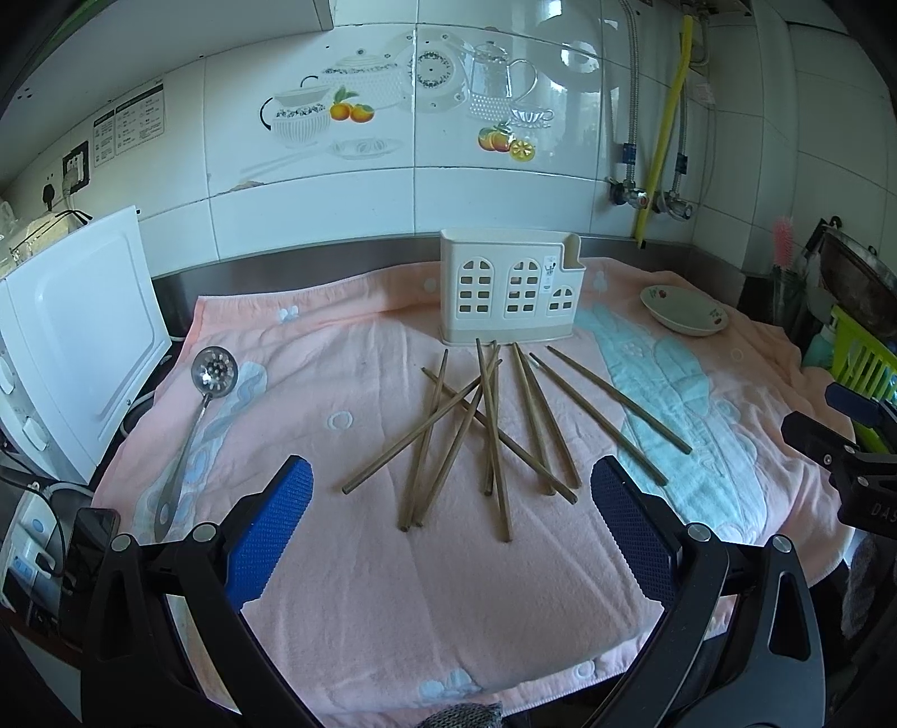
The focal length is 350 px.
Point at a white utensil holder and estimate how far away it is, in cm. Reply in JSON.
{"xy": [509, 284], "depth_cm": 41.8}
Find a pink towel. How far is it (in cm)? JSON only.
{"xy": [384, 625], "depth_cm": 17.3}
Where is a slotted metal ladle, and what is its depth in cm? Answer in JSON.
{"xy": [213, 372], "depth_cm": 34.8}
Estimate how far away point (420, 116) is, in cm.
41.9
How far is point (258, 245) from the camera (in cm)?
46.5
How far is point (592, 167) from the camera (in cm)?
51.8
